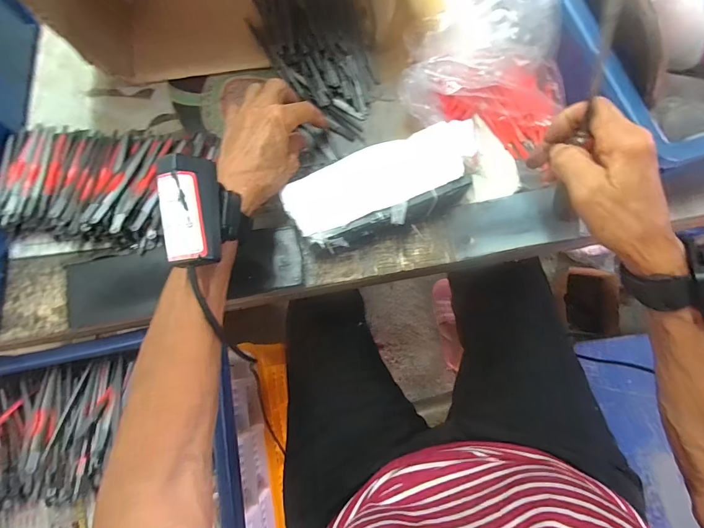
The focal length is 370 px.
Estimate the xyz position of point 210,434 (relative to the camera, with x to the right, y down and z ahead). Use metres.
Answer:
(-0.096, 0.116, 0.254)

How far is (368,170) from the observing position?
0.330 metres

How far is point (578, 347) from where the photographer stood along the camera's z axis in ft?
2.751

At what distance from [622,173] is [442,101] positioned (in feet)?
0.587

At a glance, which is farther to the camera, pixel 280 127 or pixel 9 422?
pixel 9 422

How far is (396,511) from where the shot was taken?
1.004 feet

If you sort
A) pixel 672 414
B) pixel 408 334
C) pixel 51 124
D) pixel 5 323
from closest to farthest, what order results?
pixel 672 414 < pixel 5 323 < pixel 51 124 < pixel 408 334

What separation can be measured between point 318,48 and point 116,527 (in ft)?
1.347

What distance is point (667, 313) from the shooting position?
9.82 inches

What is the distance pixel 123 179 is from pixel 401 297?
0.734m

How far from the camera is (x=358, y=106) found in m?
0.382

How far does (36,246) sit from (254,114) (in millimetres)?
253

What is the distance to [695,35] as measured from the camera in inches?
12.57

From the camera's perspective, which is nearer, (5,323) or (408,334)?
(5,323)

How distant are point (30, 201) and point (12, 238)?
0.046 meters

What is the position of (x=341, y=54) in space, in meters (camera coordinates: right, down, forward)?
(-0.011, -0.213, 0.380)

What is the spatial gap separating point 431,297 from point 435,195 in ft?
2.209

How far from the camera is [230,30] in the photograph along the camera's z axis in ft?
1.481

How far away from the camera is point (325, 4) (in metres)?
0.389

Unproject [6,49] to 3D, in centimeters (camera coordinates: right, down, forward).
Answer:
(-34.0, -21.1, 36.8)

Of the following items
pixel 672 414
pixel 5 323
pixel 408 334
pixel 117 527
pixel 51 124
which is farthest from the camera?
pixel 408 334

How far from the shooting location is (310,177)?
32.4 centimetres

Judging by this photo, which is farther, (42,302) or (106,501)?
(42,302)
